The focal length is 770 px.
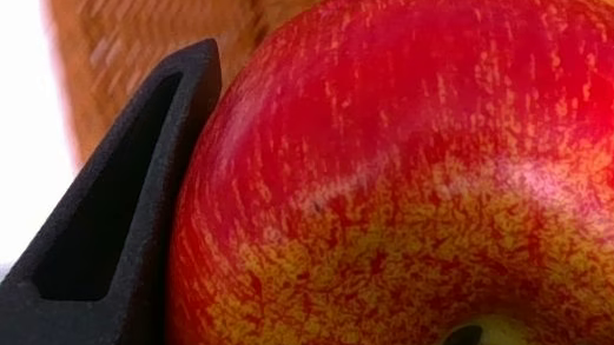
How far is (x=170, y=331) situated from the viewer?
0.085 m

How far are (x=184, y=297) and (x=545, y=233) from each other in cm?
3.7

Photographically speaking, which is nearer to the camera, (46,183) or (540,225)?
(540,225)

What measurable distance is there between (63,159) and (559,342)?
0.307m

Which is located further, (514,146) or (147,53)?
(147,53)

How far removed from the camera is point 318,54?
78mm

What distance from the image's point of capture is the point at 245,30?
0.984 feet

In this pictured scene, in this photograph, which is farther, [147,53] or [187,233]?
[147,53]

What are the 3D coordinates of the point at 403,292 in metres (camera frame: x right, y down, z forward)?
(0.010, 0.011, 0.075)

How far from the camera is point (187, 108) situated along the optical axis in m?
0.103

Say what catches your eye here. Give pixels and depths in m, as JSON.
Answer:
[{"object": "apple", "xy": [473, 237], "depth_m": 0.072}]

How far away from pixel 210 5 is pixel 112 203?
0.206 metres

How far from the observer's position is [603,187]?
0.230ft

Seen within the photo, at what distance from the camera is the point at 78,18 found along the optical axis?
0.244 m

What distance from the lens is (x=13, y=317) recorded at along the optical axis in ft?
0.254

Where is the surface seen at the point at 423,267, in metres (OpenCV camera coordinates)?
(0.011, 0.009, 0.073)

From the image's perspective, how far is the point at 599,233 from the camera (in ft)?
0.232
